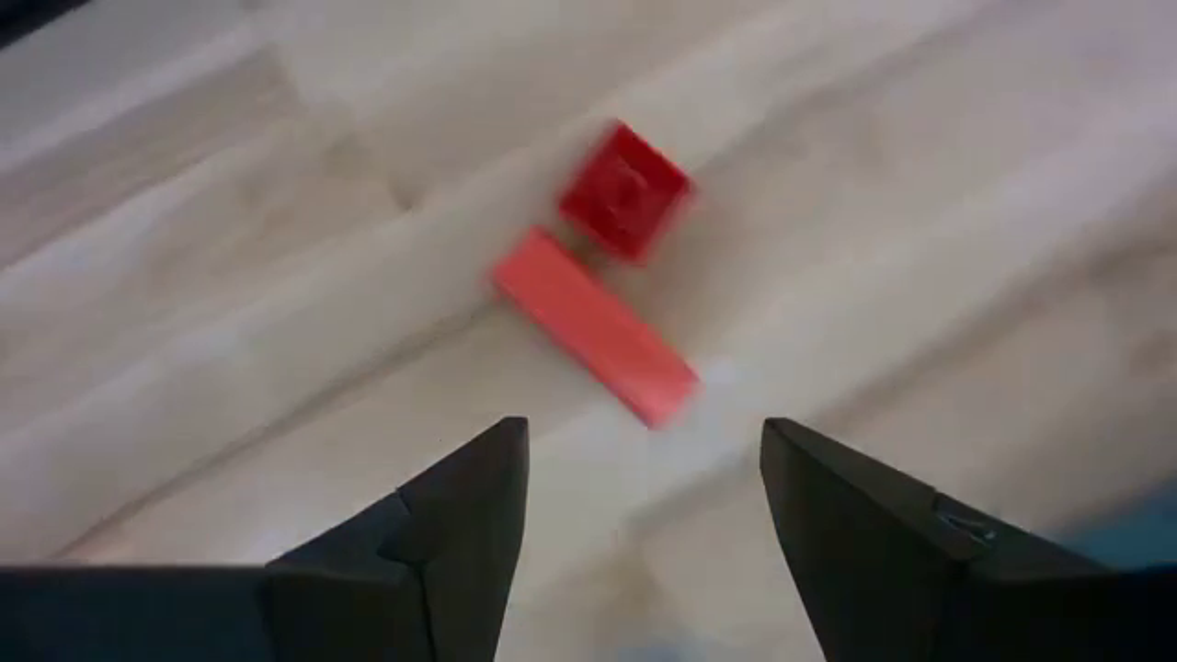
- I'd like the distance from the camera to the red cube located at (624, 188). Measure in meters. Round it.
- About 0.18 m
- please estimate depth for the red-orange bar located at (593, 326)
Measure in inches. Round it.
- About 8 in
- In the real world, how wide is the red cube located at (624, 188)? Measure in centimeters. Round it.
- About 3 cm
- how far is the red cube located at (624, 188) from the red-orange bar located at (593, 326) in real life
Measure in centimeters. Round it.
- About 4 cm
